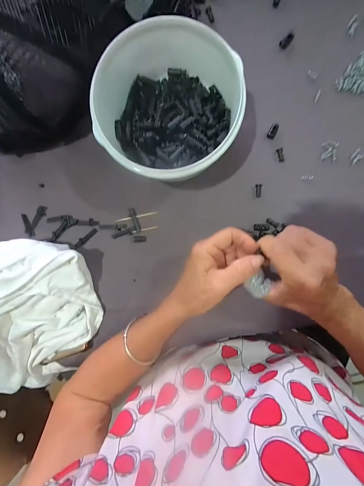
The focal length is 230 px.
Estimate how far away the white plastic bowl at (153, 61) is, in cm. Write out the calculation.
Edges: (169, 15), (169, 181)
True size ≈ 19.9 cm
Size in pixels = 181 - 15 = 166 px
Distance from the camera = focal length · true size / size in pixels = 230 · 19.9 / 166 = 27.6 cm
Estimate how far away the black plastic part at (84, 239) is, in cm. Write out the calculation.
Edges: (74, 247), (97, 229)
True size ≈ 4.2 cm
Size in pixels = √((97 - 74)² + (247 - 229)²) = 29 px
Distance from the camera = focal length · true size / size in pixels = 230 · 4.2 / 29 = 33.3 cm
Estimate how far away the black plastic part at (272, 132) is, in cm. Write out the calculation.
Edges: (277, 123), (269, 139)
True size ≈ 2.4 cm
Size in pixels = √((277 - 269)² + (139 - 123)²) = 18 px
Distance from the camera = focal length · true size / size in pixels = 230 · 2.4 / 18 = 30.7 cm
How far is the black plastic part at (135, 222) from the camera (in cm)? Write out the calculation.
Edges: (130, 207), (139, 233)
True size ≈ 3.7 cm
Size in pixels = √((139 - 130)² + (233 - 207)²) = 28 px
Distance from the camera = focal length · true size / size in pixels = 230 · 3.7 / 28 = 30.4 cm
